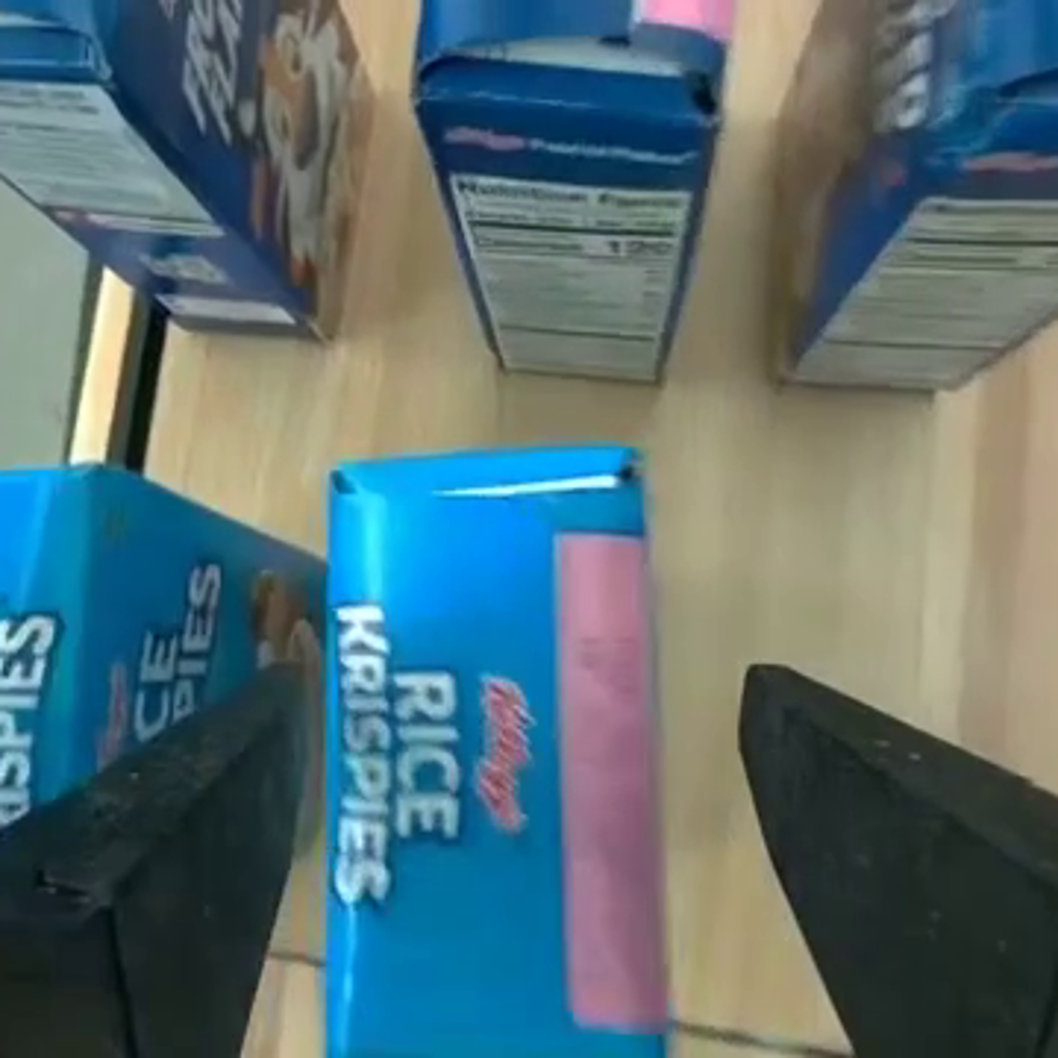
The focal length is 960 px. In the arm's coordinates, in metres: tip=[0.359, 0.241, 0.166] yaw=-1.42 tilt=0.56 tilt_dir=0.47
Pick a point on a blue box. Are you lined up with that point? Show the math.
Blue box: pixel (477, 733)
Going straight down, the gripper lands at: (528, 703)
Error right in the picture ≈ -0.006 m
Error up in the picture ≈ -0.003 m
Picture right, in the arm's axes = (cos(yaw), sin(yaw)) = (cos(-1.42), sin(-1.42)) = (0.150, -0.989)
Picture up, in the arm's axes = (-sin(yaw), cos(yaw)) = (0.989, 0.150)
Move = error right * picture right + error up * picture up = -0.006 * (0.150, -0.989) + (-0.003) * (0.989, 0.150) = (-0.004, 0.005) m
New position = tip + move = (0.359, 0.241) + (-0.004, 0.005) = (0.355, 0.246) m
Length of the move = sqrt((-0.004)^2 + 0.005^2) = 0.006 m
Lined up (within 0.02 m)? 0.006 < 0.02, so yes
